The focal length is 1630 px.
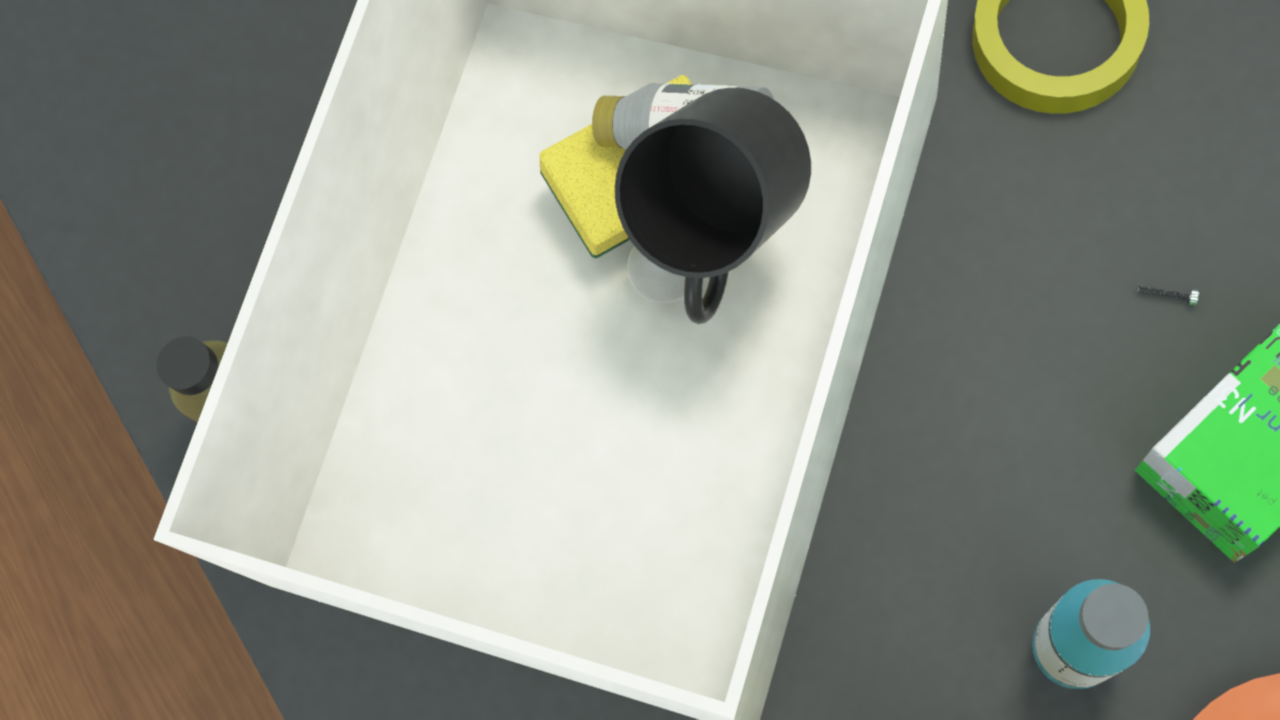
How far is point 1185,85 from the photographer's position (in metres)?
0.982

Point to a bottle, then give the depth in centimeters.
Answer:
[1091,634], 76.3 centimeters

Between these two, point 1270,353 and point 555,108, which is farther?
point 555,108

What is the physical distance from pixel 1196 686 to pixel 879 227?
1.021 ft

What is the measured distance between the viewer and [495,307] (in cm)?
99.6

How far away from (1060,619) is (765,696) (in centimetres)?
18.3

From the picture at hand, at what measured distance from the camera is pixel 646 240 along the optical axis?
85.6 centimetres

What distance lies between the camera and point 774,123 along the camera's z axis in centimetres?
84.9

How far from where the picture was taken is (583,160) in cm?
95.6

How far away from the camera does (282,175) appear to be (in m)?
1.042

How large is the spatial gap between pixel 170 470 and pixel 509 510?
8.46 inches

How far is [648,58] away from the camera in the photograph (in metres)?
1.028

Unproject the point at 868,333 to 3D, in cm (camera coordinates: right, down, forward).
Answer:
(13.4, -1.6, 95.5)

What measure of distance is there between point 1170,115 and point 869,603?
1.136 ft

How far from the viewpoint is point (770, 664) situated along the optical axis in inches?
34.74

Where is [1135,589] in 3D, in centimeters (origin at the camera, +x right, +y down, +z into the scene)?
(27.6, 12.8, 90.6)

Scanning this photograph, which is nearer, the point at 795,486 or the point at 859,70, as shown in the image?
the point at 795,486

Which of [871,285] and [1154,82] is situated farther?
[1154,82]

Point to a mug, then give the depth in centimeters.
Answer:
[712, 188], 90.0 centimeters
